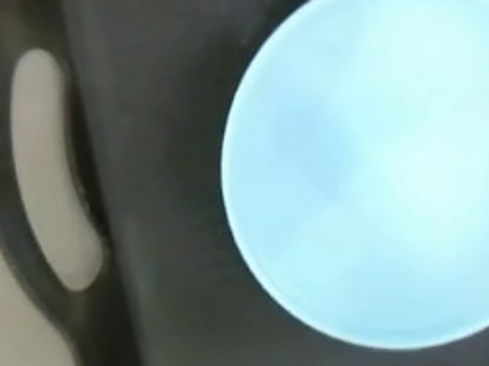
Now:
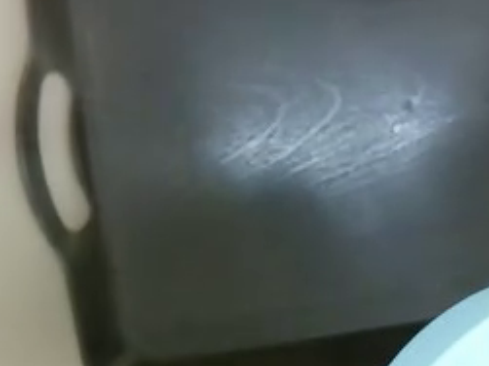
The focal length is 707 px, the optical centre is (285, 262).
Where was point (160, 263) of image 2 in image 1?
[213, 325]
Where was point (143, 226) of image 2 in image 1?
[185, 276]
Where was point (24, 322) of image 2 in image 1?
out of view
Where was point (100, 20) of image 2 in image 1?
out of view
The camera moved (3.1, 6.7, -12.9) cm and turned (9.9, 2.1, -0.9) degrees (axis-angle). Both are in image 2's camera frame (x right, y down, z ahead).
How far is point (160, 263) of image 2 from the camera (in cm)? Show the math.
Same point in image 1: (213, 325)
Lens distortion: small
Corrected for the turn = (213, 325) rotated by (-9.9, -2.1, 0.9) degrees = (182, 451)
Disparity in y = 451 - 263 = 188 px
Pixels from centre = 451 - 262 = 189 px
Depth = (focal length * move down - pixels from centre * move ahead) / disparity = (707 * 6.7 - 189 * (-12.9)) / 188 = (4736.9 - (-2438.1)) / 188 = 7175 / 188 = 38.2 cm
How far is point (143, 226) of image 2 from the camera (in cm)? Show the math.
Same point in image 1: (185, 276)
Lens distortion: small
Corrected for the turn = (185, 276) rotated by (-9.9, -2.1, 0.9) degrees = (155, 398)
Disparity in y = 398 - 226 = 172 px
Pixels from centre = 398 - 262 = 136 px
Depth = (focal length * move down - pixels from centre * move ahead) / disparity = (707 * 6.7 - 136 * (-12.9)) / 172 = (4736.9 - (-1754.4)) / 172 = 6491.3 / 172 = 37.7 cm
